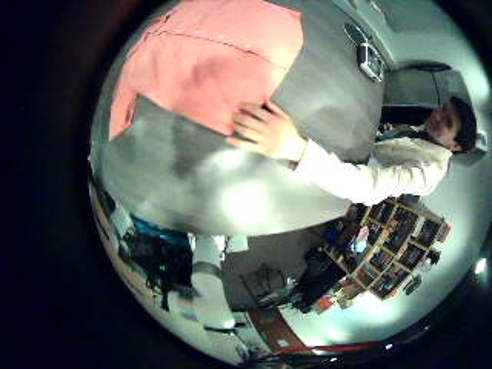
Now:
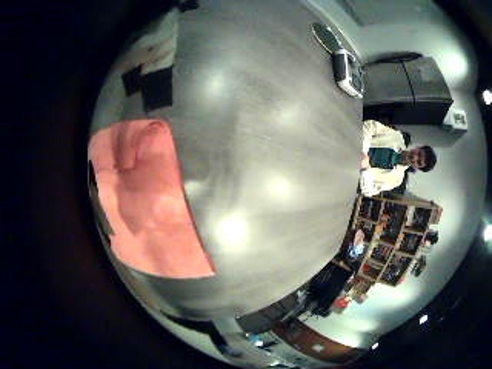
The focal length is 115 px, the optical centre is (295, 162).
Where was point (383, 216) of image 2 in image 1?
[392, 220]
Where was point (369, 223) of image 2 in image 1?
[377, 225]
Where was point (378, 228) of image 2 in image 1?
[385, 233]
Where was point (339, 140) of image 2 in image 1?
[356, 103]
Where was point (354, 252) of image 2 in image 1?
[355, 248]
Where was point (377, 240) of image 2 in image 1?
[380, 245]
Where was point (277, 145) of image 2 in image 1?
[312, 82]
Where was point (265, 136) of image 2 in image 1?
[306, 75]
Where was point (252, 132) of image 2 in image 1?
[300, 70]
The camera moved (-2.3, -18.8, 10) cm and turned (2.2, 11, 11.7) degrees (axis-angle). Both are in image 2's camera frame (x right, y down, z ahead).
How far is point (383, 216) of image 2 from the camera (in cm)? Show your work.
In image 1: (392, 220)
Lens distortion: too large to triangulate
Depth by eye ≈ 134.1 cm
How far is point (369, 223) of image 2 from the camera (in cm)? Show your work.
In image 1: (377, 225)
Lens distortion: too large to triangulate
Depth by eye ≈ 151.7 cm
